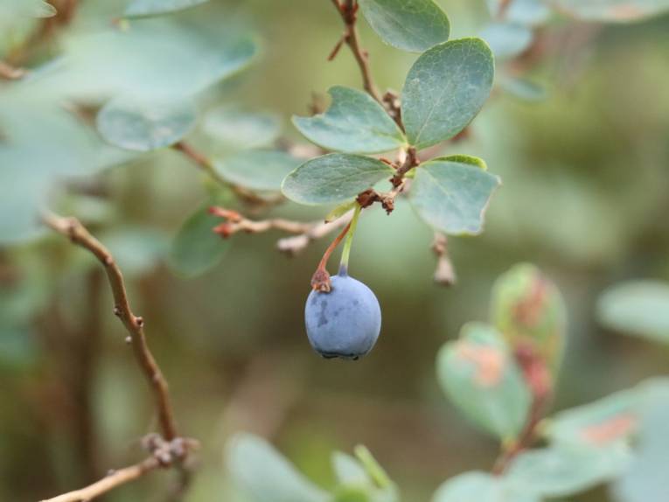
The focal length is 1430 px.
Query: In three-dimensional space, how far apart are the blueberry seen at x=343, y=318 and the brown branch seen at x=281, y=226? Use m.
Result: about 0.025 metres
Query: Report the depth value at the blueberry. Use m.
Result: about 0.144 metres
